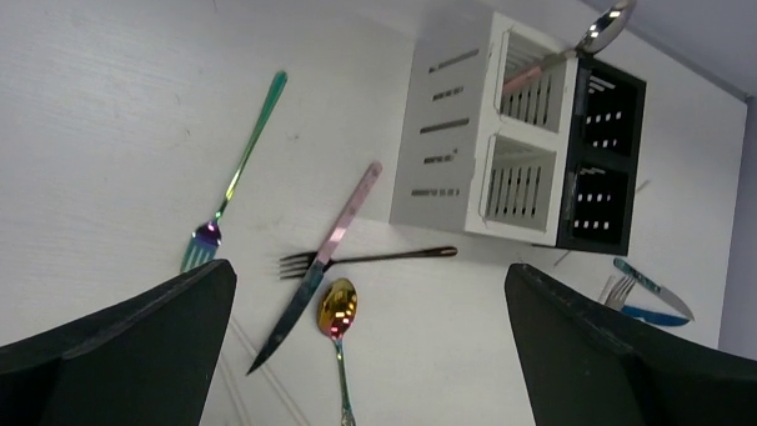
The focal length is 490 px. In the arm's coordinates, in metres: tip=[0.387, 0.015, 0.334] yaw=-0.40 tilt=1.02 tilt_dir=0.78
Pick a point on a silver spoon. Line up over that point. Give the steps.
Silver spoon: pixel (611, 23)
Spot straight below the gripper: (193, 243)
Offset right in the image ≈ 0.309 m
Offset up in the image ≈ 0.191 m
Image right, in the arm's axes = (cos(yaw), sin(yaw)) = (cos(-0.40), sin(-0.40)) = (0.921, -0.389)
Image up, in the arm's axes = (-sin(yaw), cos(yaw)) = (0.389, 0.921)
Move = offset right × image right + offset up × image up = 0.309 × (0.921, -0.389) + 0.191 × (0.389, 0.921) = (0.359, 0.056) m
Goal = tip + move = (0.387, 0.015) + (0.359, 0.056) = (0.746, 0.071) m
Length of the move = √(0.359² + 0.056²) = 0.363 m
Lined up before moving (within 0.02 m)? 0.363 ≥ 0.02, so no
